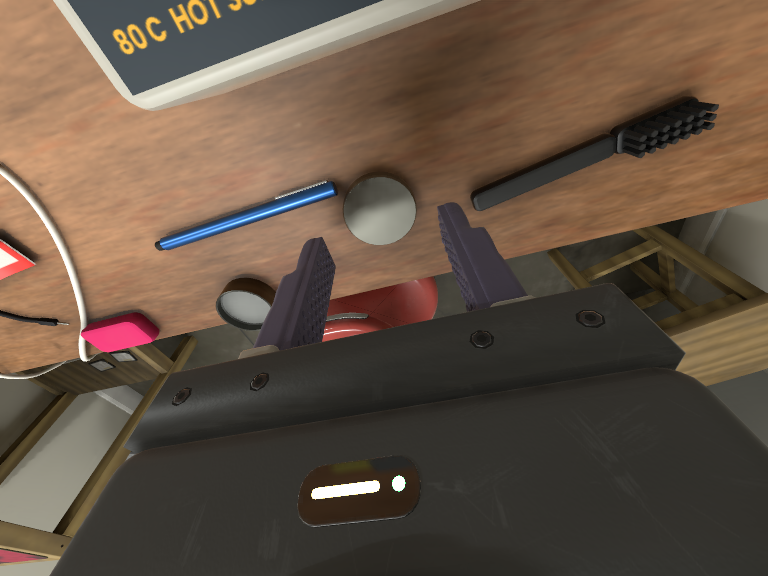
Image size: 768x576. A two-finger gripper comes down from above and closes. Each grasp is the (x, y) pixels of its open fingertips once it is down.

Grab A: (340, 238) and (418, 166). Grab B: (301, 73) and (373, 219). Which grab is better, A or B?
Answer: A

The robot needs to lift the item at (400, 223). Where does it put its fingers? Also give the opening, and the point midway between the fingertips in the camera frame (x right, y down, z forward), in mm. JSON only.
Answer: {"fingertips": [[375, 267], [385, 127]], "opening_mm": 85, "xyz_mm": [-3, -47, 172]}

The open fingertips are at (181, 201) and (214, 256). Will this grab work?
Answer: Yes

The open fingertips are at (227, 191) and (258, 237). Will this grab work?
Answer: Yes

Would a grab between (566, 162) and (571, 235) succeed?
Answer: No

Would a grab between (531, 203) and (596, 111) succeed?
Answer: No

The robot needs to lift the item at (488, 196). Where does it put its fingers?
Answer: [[613, 90], [633, 177]]

